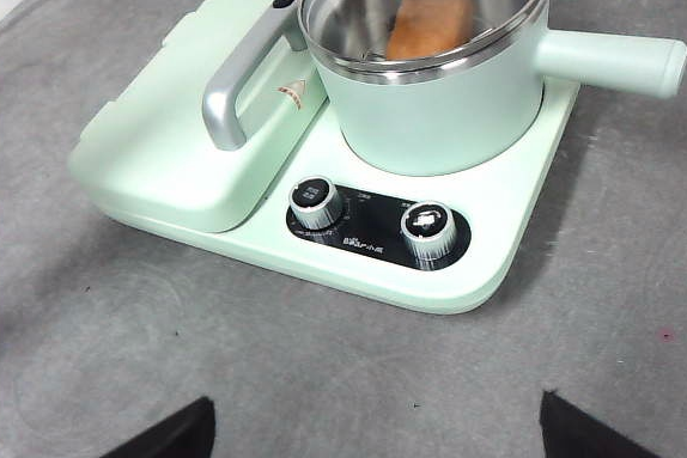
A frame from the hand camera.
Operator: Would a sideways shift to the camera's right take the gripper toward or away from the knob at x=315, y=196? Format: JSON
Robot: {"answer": "away from"}
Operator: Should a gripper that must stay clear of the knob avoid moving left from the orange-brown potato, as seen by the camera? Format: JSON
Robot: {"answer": "yes"}
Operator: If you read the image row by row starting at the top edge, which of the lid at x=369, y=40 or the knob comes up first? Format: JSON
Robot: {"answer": "the lid"}
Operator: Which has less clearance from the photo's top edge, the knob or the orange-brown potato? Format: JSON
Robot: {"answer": "the orange-brown potato"}
